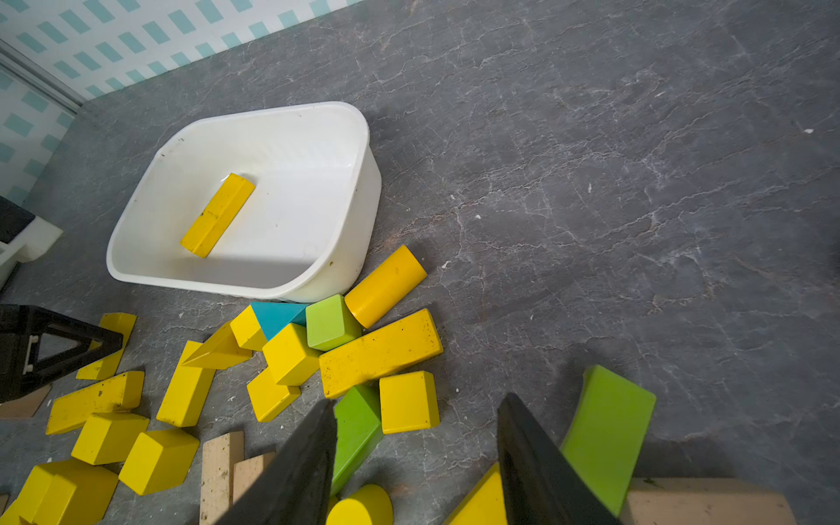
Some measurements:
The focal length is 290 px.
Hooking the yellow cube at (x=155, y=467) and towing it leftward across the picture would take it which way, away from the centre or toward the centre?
away from the centre

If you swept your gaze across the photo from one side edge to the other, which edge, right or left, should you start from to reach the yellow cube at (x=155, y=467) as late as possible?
right

